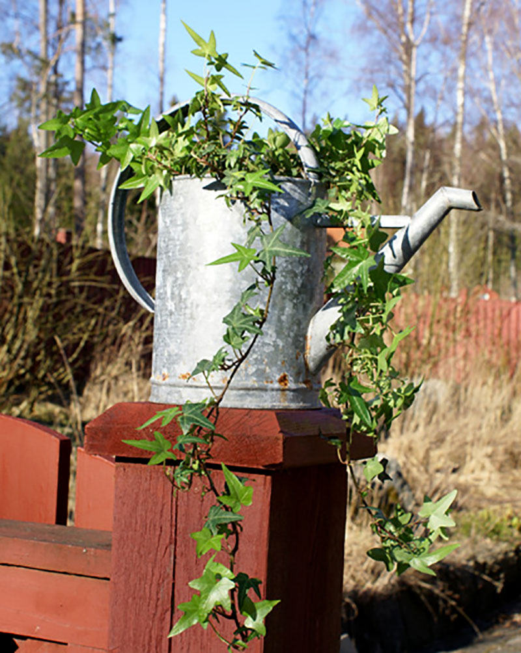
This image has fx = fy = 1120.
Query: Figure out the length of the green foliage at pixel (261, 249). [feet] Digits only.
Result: 2.2
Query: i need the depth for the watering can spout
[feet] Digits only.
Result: 4.1
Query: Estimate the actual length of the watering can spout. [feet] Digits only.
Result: 0.8
